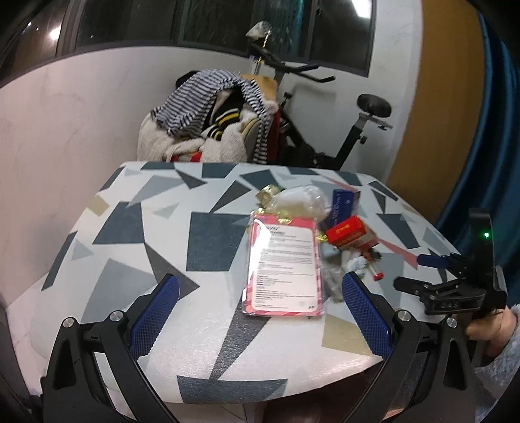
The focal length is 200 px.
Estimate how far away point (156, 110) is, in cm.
74.2
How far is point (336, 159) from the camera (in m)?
1.064
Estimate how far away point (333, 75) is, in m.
1.042
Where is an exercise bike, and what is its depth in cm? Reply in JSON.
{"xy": [348, 145], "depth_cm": 98.7}
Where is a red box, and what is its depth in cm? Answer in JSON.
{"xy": [349, 233], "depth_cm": 26.9}
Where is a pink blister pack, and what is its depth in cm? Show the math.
Pixel: (284, 267)
Endpoints: (248, 264), (321, 266)
Size in pixels = sqrt((321 - 248)**2 + (266 - 264)**2) = 73 px
True size ~ 10.1 cm
Distance = focal length * true size / size in pixels = 200 * 10.1 / 73 = 27.7 cm
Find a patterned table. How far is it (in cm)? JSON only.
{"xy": [156, 234], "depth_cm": 31.7}
